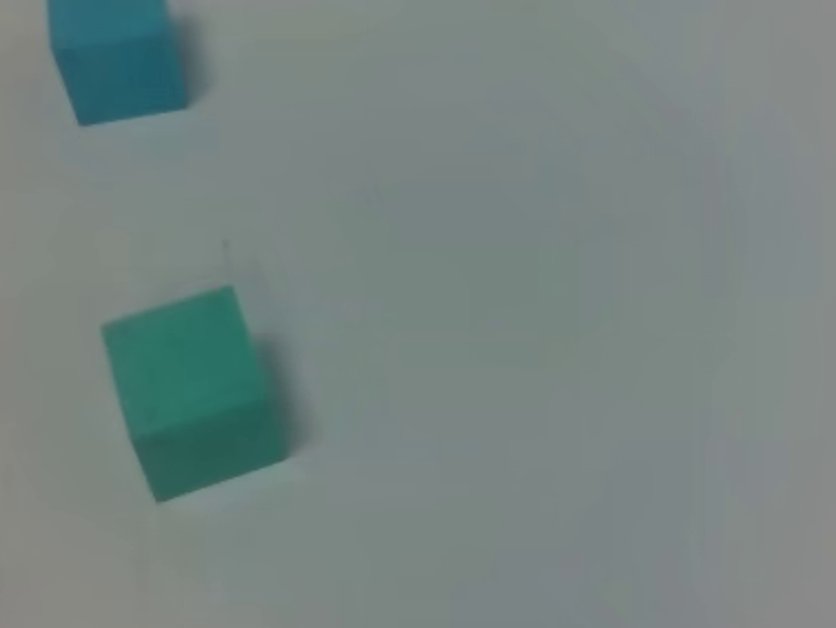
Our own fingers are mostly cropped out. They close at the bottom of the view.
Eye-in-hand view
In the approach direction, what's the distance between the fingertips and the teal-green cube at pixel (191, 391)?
Around 21 centimeters.

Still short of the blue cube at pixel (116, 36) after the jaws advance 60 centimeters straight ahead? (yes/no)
No.

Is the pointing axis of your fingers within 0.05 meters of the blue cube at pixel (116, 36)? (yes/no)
No.

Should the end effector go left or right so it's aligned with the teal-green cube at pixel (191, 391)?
Left.

